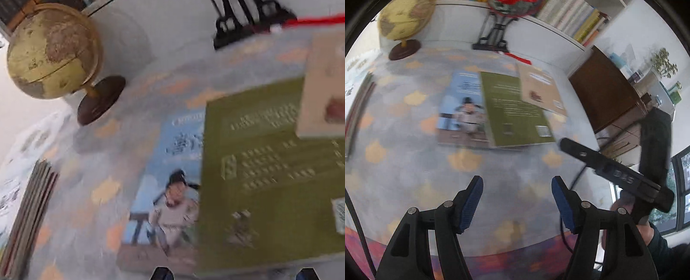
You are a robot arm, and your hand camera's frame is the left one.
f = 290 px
From where this photo was taken, how far away is the green book seen at (x=286, y=178)?
[1] 5.9cm [2] 23.1cm [3] 11.7cm
=> [2] 23.1cm
Find the depth of the yellow globe seen at (x=53, y=54).
[1] 66.5cm [2] 45.7cm
=> [2] 45.7cm
The blue book seen at (x=165, y=196) is how far from the camera?
[1] 15.1cm [2] 30.1cm [3] 7.6cm [4] 60.0cm
=> [2] 30.1cm
Camera distance of the spot at (x=211, y=258)?
[1] 22.1cm [2] 32.9cm [3] 14.8cm [4] 48.9cm
=> [1] 22.1cm
is the spot at (x=238, y=23) closer than 100cm to the camera
[1] Yes [2] No
=> [1] Yes
